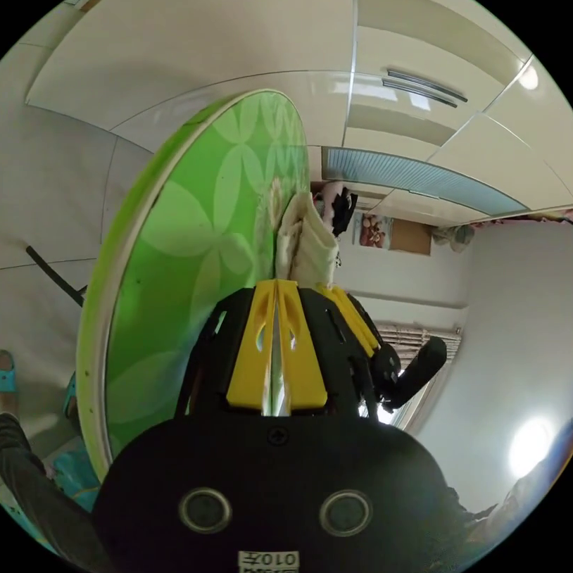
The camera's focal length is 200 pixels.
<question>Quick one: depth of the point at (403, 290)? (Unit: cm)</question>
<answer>262.1 centimeters</answer>
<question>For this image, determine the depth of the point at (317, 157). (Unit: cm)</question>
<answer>100.5 centimeters</answer>
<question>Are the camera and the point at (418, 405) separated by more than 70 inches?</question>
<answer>Yes</answer>
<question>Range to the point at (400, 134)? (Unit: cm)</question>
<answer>62.7 centimeters</answer>
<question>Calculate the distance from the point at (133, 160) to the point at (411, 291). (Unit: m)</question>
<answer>3.359 meters</answer>
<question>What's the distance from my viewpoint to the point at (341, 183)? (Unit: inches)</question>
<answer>54.4 inches</answer>
